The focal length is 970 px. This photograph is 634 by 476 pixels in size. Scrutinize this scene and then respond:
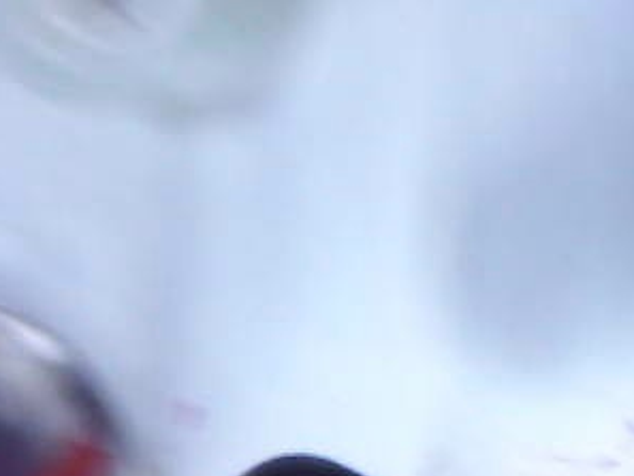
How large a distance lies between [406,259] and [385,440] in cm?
2.9

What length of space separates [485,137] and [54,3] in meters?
0.07

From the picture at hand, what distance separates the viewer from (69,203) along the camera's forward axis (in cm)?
16.7

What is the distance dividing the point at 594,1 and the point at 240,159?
5.9 cm

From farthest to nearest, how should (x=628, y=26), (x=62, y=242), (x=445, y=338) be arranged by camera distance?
1. (x=62, y=242)
2. (x=445, y=338)
3. (x=628, y=26)

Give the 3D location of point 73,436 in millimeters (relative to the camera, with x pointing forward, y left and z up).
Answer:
(163, 38, -31)

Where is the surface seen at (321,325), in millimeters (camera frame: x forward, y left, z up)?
(148, -1, -13)

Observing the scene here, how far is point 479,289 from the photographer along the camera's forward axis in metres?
0.13

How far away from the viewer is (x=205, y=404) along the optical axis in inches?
6.42

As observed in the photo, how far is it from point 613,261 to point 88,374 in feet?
0.31

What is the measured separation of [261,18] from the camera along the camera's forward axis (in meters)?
0.14

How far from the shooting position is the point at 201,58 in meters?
0.13

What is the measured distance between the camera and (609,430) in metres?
0.13

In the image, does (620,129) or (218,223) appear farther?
(218,223)

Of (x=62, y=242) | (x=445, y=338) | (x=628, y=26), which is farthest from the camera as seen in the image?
(x=62, y=242)

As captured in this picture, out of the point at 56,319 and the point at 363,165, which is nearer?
the point at 363,165

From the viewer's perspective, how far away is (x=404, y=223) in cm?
13.6

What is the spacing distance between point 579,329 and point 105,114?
82 mm

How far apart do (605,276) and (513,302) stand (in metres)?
0.01

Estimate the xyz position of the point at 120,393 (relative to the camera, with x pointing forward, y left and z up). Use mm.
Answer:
(172, 33, -26)

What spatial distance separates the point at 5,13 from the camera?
0.547 feet

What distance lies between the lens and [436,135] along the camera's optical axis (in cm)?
13.0
